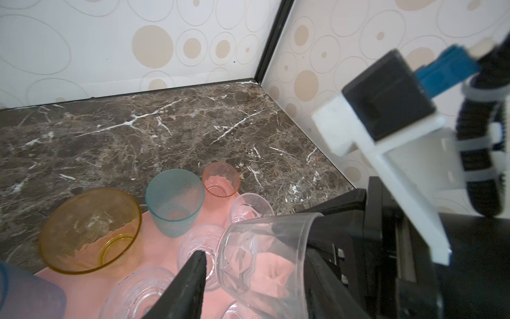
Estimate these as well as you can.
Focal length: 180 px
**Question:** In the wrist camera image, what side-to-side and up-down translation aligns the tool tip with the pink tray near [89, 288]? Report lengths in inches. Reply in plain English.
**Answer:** Move the gripper 9.2 in to the left and 7.2 in down.

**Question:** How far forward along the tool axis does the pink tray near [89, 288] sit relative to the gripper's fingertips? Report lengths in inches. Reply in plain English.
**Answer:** About 3.7 in.

